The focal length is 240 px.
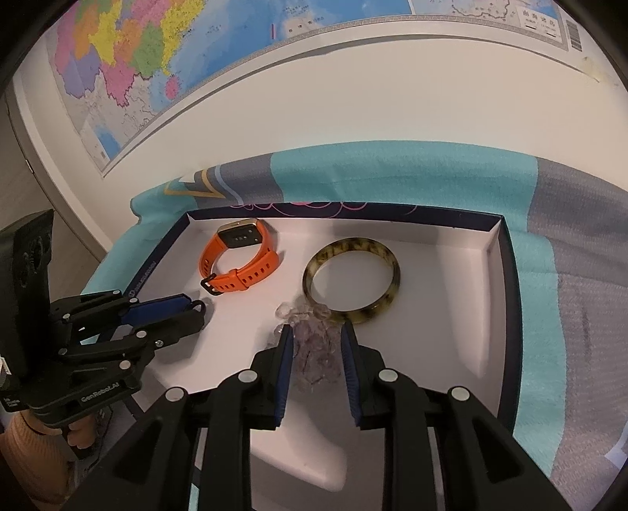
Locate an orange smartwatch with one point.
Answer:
[240,260]

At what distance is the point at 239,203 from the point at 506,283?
30.0 cm

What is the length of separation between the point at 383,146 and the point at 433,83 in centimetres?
7.3

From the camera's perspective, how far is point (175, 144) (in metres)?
0.274

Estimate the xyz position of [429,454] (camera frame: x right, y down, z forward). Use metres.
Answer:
(0.029, 0.046, 0.043)

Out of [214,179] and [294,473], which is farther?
[214,179]

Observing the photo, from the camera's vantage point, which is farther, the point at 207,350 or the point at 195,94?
the point at 195,94

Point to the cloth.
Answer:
(569, 315)

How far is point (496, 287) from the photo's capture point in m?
0.109

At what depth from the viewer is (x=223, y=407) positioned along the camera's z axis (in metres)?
0.061

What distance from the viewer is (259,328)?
0.150m

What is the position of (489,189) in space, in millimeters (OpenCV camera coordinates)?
(142, -67, 151)

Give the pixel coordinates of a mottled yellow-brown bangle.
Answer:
[395, 281]

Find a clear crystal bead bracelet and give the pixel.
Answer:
(314, 350)

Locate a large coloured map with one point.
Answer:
(137,59)

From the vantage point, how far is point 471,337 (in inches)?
4.15

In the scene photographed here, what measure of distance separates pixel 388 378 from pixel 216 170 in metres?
0.301

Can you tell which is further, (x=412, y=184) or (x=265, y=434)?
(x=412, y=184)

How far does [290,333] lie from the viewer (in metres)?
0.112

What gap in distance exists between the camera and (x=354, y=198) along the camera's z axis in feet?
0.718

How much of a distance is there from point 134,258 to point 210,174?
0.183 m

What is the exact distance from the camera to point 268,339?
0.470ft
